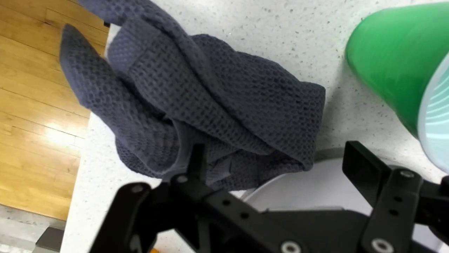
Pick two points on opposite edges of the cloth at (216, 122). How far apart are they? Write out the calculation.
Physical size ≈ 20.6 cm
Edge pixels: (60, 46), (310, 168)
Size in the image = √((310 - 60)² + (168 - 46)²) = 278 px
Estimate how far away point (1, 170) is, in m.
1.307
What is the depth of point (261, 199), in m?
0.282
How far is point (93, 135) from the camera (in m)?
0.248
